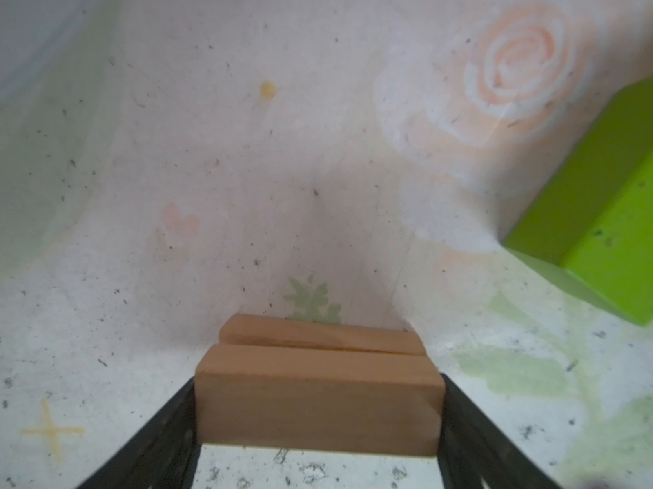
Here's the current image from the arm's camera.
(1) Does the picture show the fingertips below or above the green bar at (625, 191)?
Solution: below
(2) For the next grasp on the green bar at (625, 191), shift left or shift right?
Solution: right
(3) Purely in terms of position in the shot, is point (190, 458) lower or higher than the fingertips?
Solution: lower
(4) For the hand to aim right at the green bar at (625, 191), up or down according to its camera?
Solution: up
